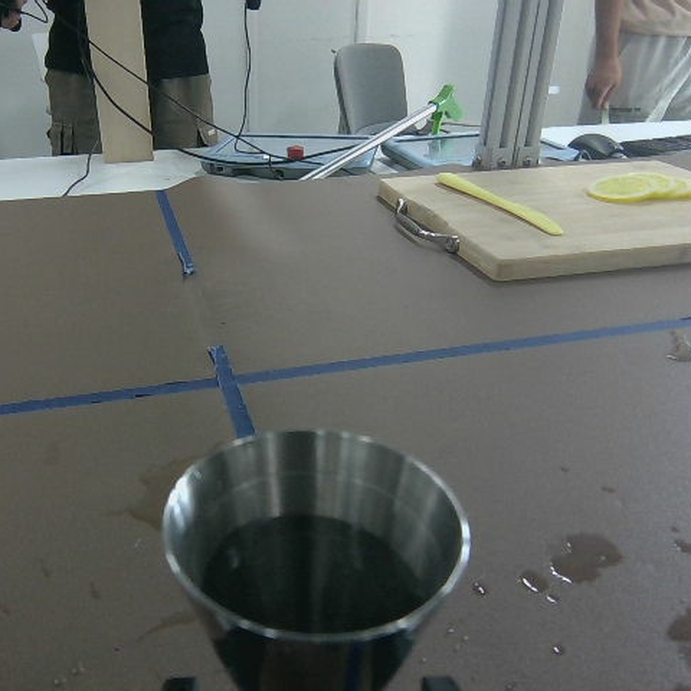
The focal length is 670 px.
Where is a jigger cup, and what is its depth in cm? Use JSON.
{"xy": [314, 543], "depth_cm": 18.9}
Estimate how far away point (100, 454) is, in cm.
31.4
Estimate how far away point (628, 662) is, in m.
0.215
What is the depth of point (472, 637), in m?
0.224
